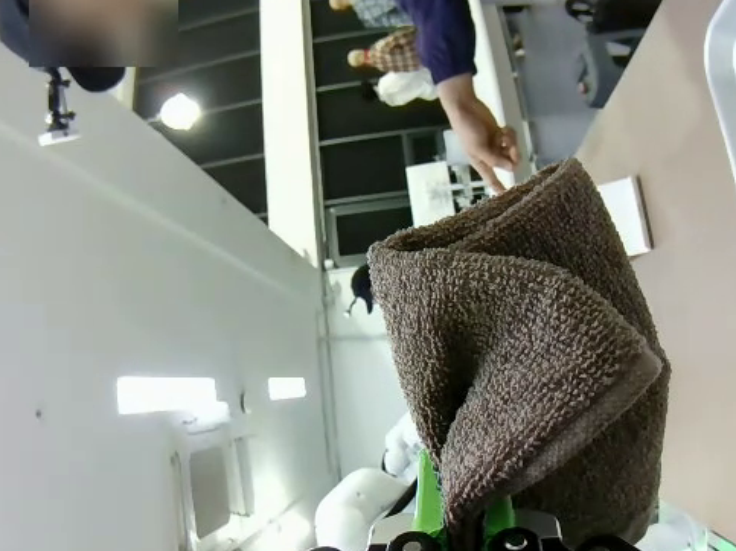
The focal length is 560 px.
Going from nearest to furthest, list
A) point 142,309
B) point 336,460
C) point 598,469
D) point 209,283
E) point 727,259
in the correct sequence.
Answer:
point 598,469
point 727,259
point 142,309
point 209,283
point 336,460

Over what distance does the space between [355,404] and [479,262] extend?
6.221 meters

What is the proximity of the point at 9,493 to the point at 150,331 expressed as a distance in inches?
51.45

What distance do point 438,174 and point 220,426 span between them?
340.6 cm

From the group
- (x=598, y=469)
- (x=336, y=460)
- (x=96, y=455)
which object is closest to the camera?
(x=598, y=469)

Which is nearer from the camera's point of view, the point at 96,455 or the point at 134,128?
the point at 96,455

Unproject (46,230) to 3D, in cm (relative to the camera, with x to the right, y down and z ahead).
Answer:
(-134.7, -21.2, 207.3)

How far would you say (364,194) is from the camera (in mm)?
6842

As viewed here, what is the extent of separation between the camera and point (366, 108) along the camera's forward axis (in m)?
6.816

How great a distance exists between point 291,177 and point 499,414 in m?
6.458

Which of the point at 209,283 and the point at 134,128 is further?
the point at 209,283

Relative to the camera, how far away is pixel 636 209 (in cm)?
68.9

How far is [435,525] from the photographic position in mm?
110

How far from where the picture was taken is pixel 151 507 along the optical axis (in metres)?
2.453

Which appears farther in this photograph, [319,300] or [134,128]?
[319,300]

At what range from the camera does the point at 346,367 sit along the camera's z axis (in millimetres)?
6256

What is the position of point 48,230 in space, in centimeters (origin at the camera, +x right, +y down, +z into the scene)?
(-134.7, -21.3, 208.4)

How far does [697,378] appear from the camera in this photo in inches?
22.03

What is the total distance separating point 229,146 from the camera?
6.450 m

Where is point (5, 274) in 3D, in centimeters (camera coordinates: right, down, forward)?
(-135.8, -2.8, 178.5)

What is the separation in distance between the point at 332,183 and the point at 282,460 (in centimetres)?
368.6

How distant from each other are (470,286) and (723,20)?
0.434 m

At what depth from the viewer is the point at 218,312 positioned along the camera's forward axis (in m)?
3.670
